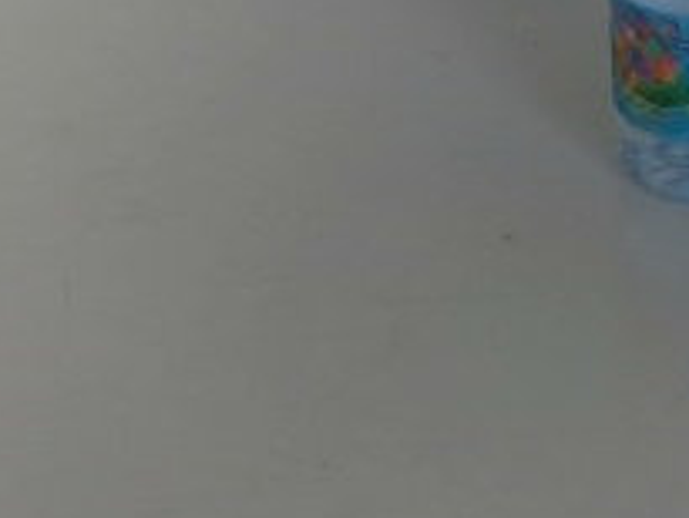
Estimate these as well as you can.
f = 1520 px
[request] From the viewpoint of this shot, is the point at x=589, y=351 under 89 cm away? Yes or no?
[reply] Yes
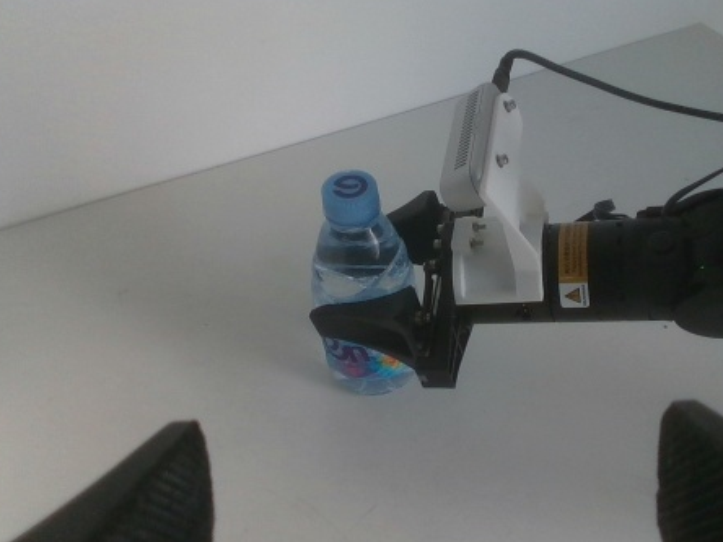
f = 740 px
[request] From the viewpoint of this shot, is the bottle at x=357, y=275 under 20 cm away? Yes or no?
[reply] No
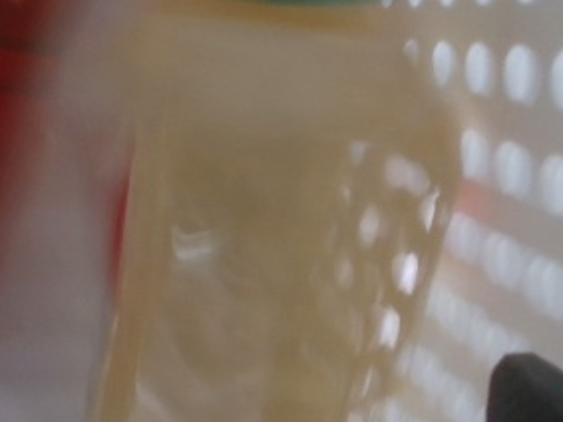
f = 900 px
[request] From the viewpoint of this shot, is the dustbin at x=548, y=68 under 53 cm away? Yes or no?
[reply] Yes
